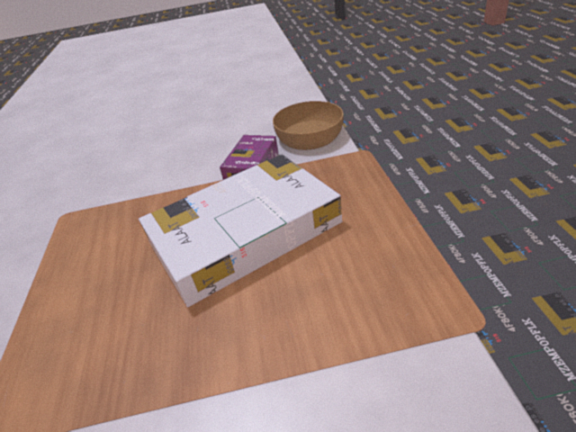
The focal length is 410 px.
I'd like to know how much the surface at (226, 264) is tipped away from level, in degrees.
90
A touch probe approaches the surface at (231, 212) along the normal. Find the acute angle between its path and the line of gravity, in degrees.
0
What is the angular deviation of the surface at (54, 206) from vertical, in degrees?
90
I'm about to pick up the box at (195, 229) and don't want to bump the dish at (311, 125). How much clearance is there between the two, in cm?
6
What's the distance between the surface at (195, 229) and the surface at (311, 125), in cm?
28
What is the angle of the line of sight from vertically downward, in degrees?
51
